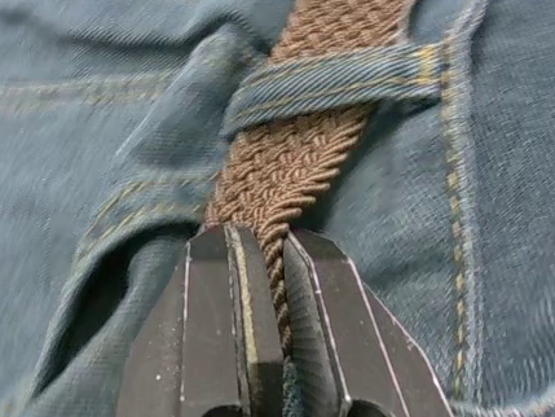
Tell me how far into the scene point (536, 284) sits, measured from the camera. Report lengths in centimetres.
It's about 8.9 cm away.
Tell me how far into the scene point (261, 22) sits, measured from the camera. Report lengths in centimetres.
It's about 13.7 cm away.
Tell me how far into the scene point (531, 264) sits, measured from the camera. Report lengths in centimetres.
It's about 9.1 cm away.
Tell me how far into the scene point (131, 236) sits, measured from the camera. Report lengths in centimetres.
It's about 10.7 cm away.
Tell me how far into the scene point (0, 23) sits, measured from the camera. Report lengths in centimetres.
It's about 18.3 cm away.
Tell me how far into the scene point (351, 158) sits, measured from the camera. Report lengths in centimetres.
It's about 10.6 cm away.
